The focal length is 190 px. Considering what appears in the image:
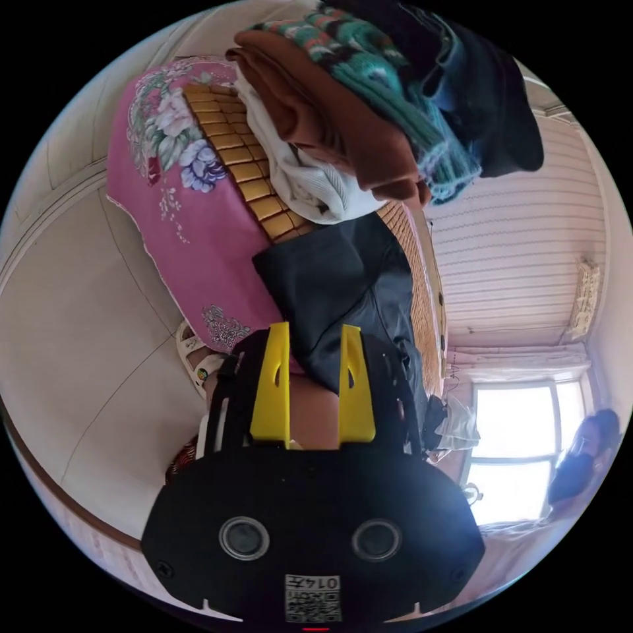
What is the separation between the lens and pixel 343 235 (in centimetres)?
25.9

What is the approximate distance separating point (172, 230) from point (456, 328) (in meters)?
2.93

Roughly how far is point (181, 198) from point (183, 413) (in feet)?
2.28

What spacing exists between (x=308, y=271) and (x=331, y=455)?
19.6 cm

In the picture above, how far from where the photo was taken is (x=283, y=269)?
0.632 ft

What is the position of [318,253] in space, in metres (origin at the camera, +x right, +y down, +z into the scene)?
(-0.001, -0.087, 0.225)

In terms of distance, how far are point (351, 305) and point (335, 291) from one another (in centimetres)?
3.7

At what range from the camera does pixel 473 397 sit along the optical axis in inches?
73.21

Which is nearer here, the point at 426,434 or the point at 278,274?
the point at 278,274

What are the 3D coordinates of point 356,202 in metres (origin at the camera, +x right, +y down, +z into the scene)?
(0.040, -0.130, 0.176)

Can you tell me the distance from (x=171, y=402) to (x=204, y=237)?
630 millimetres

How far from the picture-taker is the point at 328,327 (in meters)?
0.24

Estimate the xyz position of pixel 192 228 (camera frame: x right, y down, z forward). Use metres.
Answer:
(-0.155, -0.115, 0.179)

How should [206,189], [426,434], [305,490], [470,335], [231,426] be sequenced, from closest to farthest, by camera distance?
[305,490] < [231,426] < [206,189] < [426,434] < [470,335]

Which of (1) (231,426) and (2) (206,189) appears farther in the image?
(2) (206,189)

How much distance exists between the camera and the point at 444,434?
78.3cm

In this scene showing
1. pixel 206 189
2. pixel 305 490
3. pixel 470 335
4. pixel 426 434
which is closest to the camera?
pixel 305 490

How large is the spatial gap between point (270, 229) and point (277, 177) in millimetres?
67

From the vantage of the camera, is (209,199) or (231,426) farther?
(209,199)

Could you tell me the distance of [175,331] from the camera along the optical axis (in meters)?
0.53

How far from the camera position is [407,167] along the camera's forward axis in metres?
0.09

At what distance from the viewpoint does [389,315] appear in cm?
37.6

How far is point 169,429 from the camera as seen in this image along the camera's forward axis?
47.3 centimetres
